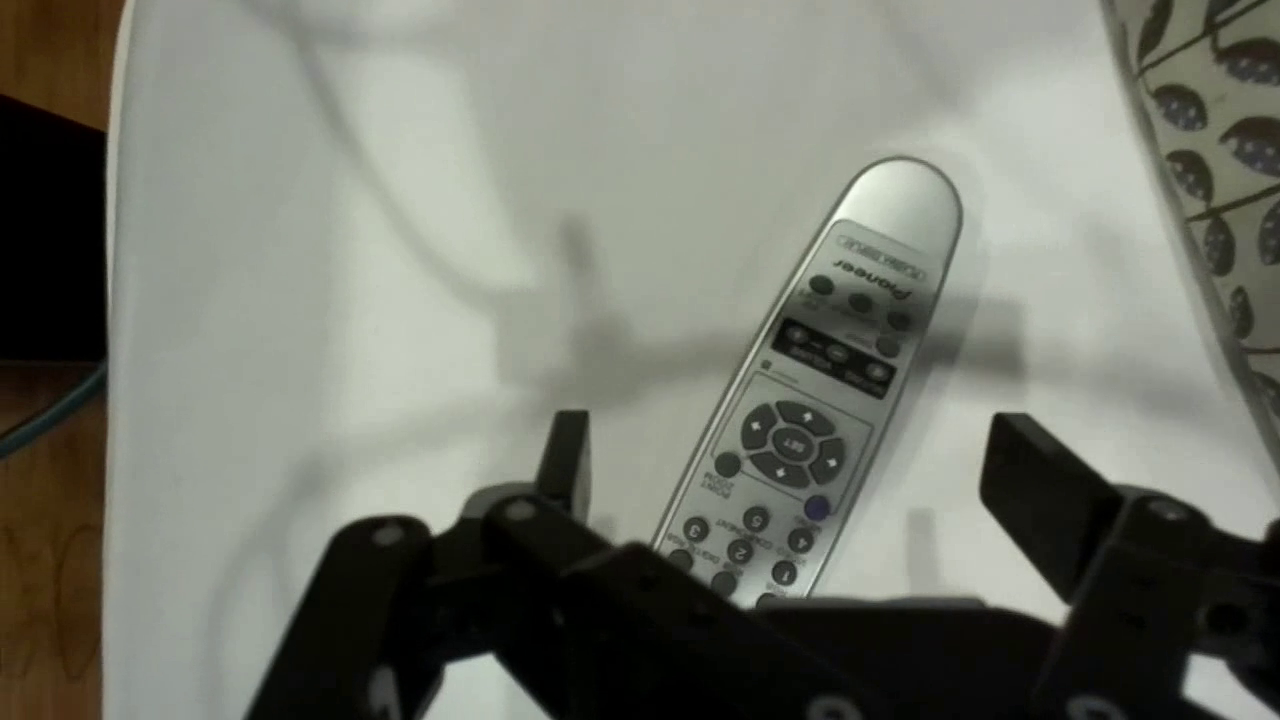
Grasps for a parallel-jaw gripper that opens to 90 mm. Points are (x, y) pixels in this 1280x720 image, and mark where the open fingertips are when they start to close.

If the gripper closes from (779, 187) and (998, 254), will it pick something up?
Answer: No

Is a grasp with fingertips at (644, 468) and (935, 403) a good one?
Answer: Yes

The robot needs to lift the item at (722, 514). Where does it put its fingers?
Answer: [[716, 325], [927, 417]]

